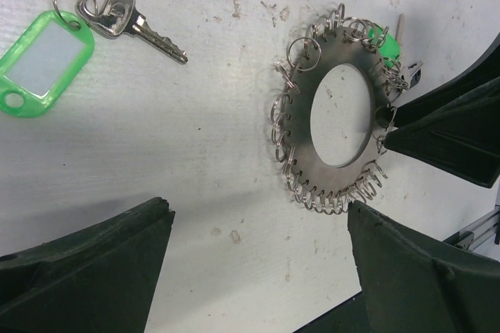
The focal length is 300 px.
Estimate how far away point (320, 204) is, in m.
0.259
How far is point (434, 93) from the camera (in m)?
0.276
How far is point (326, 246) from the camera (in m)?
0.275
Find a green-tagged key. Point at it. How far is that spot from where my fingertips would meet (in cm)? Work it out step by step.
Where the fingertips would meet: pixel (257, 204), depth ≈ 14.9 cm
Green-tagged key: pixel (29, 79), depth ≈ 12.1 cm
Forward = object depth − fingertip depth = 12.1 − 14.9 = -2.8 cm
Right of the fingertips ≈ -9.2 cm
Down from the fingertips ≈ -5.4 cm
Distance = √(forward² + right² + down²) = √((-2.8)² + (-9.2)² + (-5.4)²) = 11.0 cm
